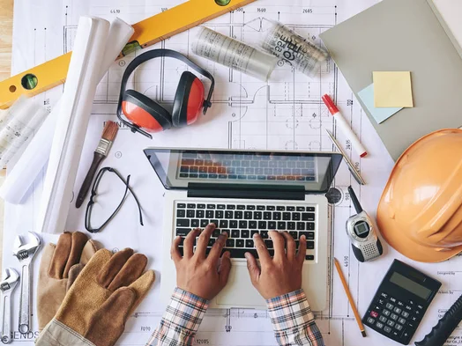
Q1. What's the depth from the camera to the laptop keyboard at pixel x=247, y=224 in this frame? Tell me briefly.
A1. Around 1.26 metres.

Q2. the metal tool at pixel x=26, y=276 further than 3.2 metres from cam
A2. nope

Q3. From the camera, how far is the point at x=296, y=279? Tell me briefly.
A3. I'd estimate 1.24 metres.

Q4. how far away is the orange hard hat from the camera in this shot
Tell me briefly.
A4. I'd say 1.12 metres.

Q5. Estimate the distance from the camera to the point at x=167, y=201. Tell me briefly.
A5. Somewhere near 1.26 metres.

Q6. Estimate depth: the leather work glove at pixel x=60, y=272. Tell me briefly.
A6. Around 1.27 metres.

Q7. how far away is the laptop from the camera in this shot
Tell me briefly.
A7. 1.26 metres.

